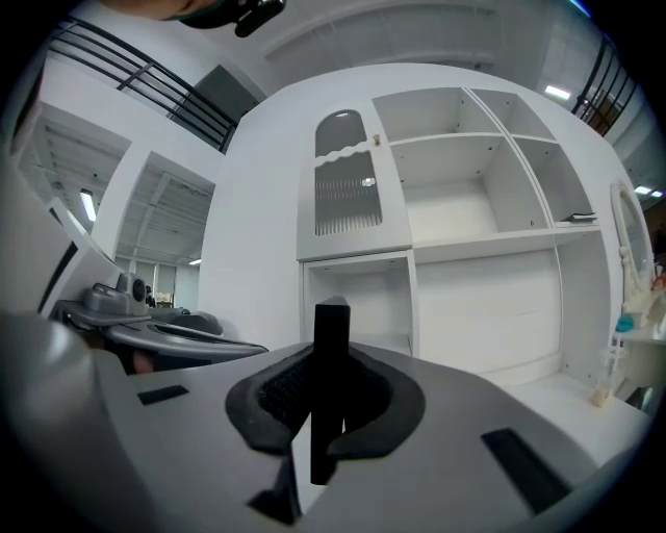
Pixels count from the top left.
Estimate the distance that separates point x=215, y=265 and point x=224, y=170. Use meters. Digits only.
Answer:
1.099
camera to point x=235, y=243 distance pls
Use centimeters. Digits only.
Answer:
97.5
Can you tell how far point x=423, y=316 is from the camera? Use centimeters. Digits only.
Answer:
50.3
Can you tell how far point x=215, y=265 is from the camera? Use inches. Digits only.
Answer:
41.8
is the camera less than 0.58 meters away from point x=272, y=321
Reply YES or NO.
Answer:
NO
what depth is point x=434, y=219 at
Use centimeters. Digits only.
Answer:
52.9
